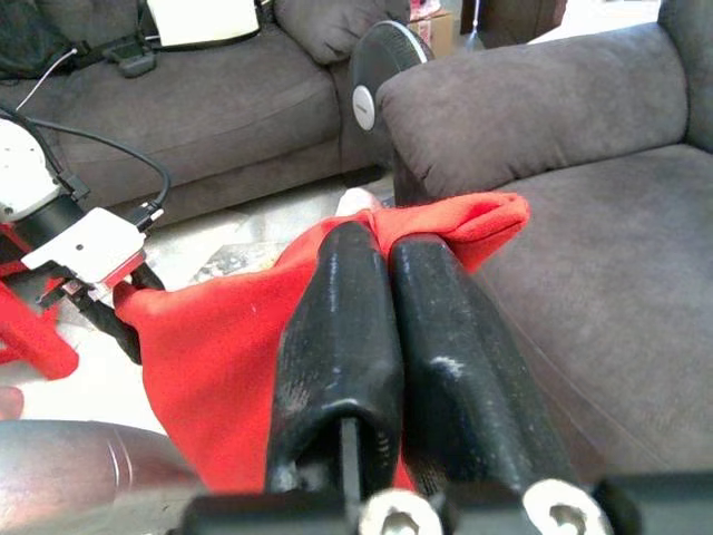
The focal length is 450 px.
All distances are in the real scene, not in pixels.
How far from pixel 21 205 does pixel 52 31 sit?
0.995 meters

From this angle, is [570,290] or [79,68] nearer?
[570,290]

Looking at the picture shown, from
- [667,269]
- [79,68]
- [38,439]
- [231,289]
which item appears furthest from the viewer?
[79,68]

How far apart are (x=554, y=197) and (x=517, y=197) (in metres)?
0.601

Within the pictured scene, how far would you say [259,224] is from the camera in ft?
3.368

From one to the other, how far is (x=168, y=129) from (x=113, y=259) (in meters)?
0.682

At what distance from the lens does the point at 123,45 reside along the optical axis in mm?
1046

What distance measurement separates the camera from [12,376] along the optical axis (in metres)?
0.886

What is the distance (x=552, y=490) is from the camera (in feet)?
0.187

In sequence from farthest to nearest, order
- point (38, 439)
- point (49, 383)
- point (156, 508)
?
point (49, 383) > point (156, 508) > point (38, 439)

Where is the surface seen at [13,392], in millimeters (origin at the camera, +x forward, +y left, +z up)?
(837, 652, -252)

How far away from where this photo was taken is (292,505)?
0.048 m

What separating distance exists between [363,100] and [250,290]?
81.2 cm

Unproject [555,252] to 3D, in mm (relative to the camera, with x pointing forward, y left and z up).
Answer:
(537, -239, 9)

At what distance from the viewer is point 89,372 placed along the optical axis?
0.874m

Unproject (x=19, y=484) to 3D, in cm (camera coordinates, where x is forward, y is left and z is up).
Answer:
(25.6, 19.6, -13.0)

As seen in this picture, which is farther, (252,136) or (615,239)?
(252,136)

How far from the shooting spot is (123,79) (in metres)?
0.989

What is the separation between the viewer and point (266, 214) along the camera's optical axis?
1050mm

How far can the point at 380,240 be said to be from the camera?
8.5cm

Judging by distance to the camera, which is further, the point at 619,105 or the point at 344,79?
the point at 344,79

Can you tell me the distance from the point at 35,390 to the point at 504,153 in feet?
3.155

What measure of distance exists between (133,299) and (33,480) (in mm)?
122
